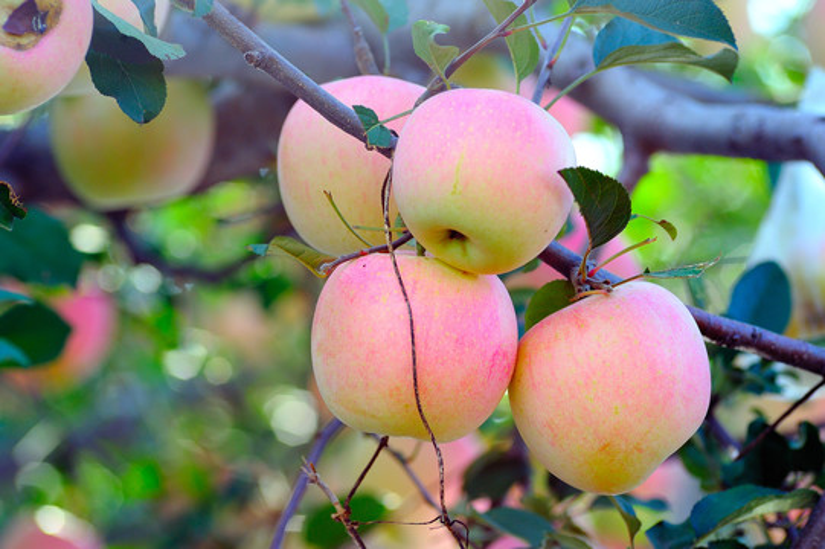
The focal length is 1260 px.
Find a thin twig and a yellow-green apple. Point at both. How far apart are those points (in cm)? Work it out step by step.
Thin twig: at (365, 252), depth ~ 49.2 cm
Yellow-green apple: at (610, 386), depth ~ 46.8 cm
Offset in the image plane ~ 10.5 cm
Depth offset = 49.2 - 46.8 = 2.4 cm
Distance = sqrt(offset in the image plane**2 + depth offset**2) = sqrt(10.5**2 + 2.4**2) = 10.8 cm
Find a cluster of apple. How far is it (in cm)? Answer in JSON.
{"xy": [461, 299], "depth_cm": 47.3}
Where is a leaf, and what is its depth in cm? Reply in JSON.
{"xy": [653, 49], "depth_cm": 50.2}
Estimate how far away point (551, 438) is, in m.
0.48
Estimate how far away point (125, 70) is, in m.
0.51
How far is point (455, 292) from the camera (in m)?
0.47
